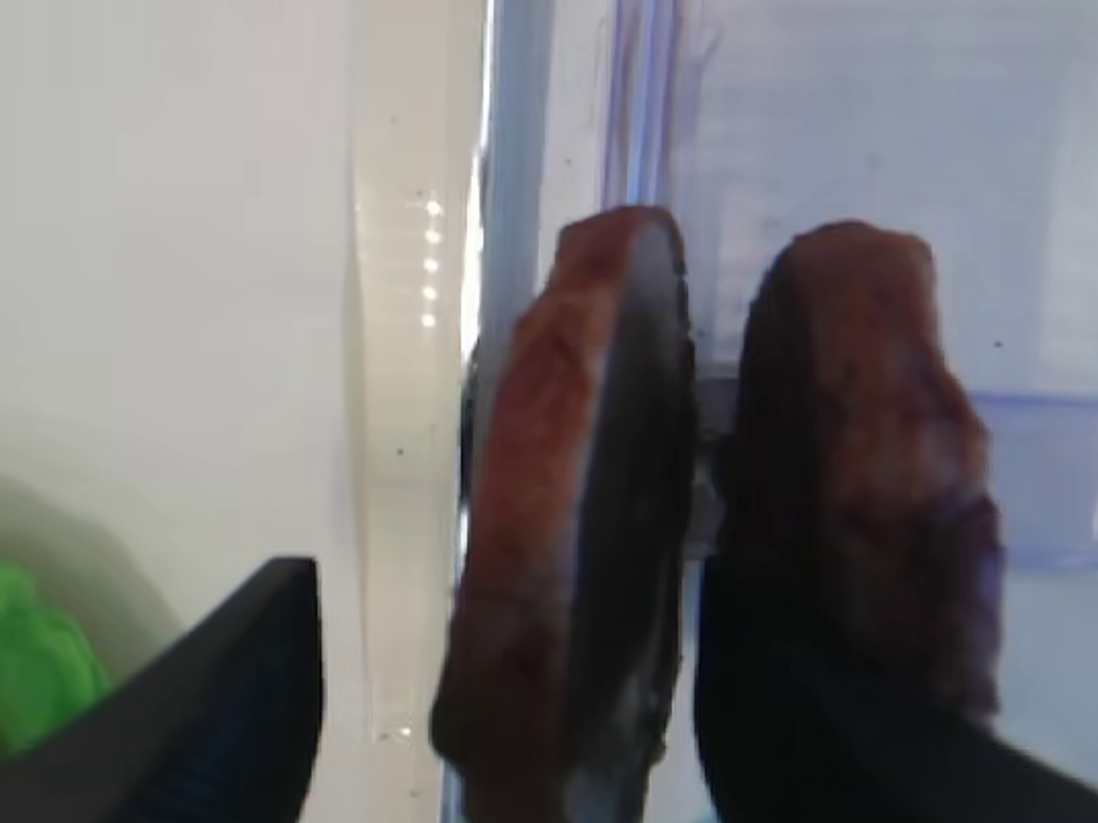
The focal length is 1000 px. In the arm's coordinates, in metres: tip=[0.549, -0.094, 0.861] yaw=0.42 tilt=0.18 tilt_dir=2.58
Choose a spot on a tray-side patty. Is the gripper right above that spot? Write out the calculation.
Tray-side patty: at (568, 570)
Where the gripper would land: (508, 621)
Error right in the picture ≈ 0.008 m
Error up in the picture ≈ 0.015 m
Picture right, in the arm's axes = (cos(yaw), sin(yaw)) = (cos(0.42), sin(0.42)) = (0.913, 0.408)
Picture up, in the arm's axes = (-sin(yaw), cos(yaw)) = (-0.408, 0.913)
Move = error right * picture right + error up * picture up = 0.008 * (0.913, 0.408) + 0.015 * (-0.408, 0.913) = (0.001, 0.017) m
New position = tip + move = (0.549, -0.094) + (0.001, 0.017) = (0.550, -0.077) m
Length of the move = sqrt(0.001^2 + 0.017^2) = 0.017 m
Lined up (within 0.02 m)? 0.017 < 0.02, so yes
